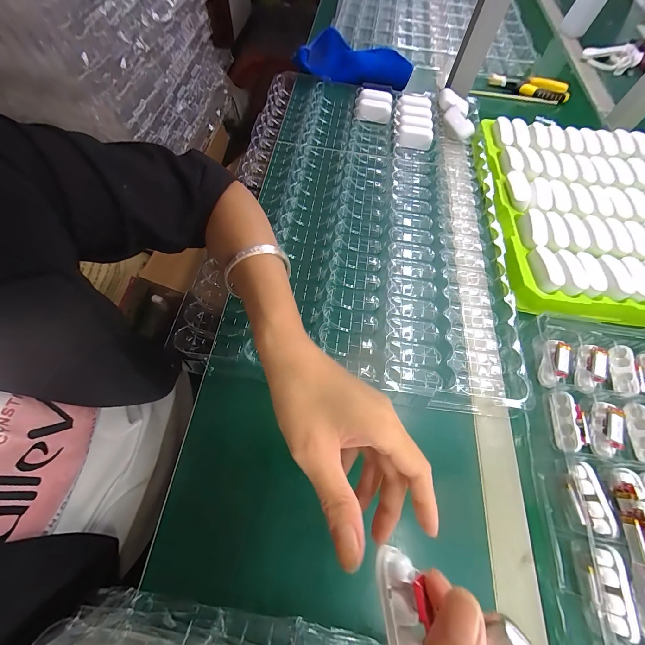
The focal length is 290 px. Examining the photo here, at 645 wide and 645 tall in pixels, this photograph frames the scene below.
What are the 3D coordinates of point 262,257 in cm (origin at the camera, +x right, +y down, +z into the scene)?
(-4.9, -5.4, 24.0)

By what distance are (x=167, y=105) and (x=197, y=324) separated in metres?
0.707

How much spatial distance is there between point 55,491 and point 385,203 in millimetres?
494

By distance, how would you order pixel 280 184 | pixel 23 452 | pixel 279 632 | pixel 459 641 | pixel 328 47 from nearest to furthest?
1. pixel 459 641
2. pixel 23 452
3. pixel 279 632
4. pixel 280 184
5. pixel 328 47

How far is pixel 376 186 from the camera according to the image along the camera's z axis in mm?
466

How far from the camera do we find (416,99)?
1.727ft

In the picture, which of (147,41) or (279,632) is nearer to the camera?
(279,632)

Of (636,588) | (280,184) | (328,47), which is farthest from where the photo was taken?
(328,47)

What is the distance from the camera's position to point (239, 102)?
134.7 centimetres

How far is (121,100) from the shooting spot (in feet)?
1.952

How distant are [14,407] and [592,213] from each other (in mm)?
683

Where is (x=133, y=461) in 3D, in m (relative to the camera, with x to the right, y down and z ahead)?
(-0.209, 0.153, 0.318)

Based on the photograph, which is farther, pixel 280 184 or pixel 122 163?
pixel 280 184

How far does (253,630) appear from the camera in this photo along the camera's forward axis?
219mm

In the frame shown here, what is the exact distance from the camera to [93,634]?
18.6 centimetres

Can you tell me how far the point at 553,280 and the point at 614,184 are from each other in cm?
25.4

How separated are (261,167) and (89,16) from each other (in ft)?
1.365

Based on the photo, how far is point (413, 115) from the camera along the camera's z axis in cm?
50.8

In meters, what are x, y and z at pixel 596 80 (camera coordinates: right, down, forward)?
(0.660, -0.584, 0.697)

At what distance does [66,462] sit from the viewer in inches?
8.94

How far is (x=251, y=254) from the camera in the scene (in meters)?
0.239

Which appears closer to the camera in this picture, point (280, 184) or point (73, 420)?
point (73, 420)

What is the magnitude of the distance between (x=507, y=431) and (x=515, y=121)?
52.8cm
